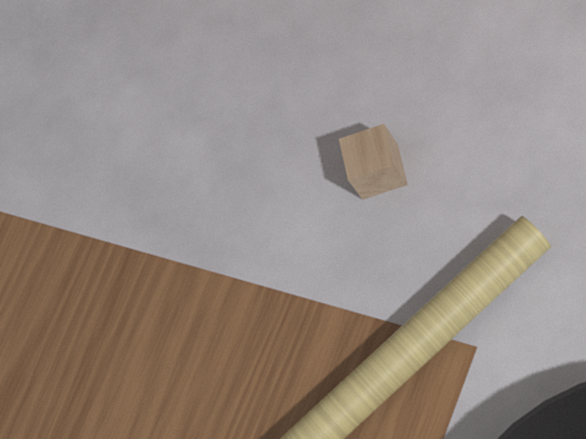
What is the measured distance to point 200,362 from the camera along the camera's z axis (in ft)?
3.314

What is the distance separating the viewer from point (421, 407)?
0.949m

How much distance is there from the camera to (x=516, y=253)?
94.1cm

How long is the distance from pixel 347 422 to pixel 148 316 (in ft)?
0.539

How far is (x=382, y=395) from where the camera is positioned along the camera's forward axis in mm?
942

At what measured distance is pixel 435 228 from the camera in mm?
993

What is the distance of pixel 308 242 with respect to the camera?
3.342 ft

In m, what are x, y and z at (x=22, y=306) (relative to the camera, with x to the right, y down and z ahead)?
(-0.176, 0.057, 1.071)

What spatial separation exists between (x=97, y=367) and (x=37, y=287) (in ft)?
0.250

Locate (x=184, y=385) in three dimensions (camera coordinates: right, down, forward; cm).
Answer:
(-6.6, 10.2, 100.8)

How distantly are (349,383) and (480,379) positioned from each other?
7.5 centimetres

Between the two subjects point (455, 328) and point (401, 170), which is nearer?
point (455, 328)

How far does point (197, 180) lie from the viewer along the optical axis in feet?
3.493

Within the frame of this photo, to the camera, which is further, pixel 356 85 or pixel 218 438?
pixel 356 85

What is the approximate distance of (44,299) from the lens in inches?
42.04

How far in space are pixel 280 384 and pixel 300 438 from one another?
5.4 cm

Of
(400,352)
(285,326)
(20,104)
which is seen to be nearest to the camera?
(400,352)
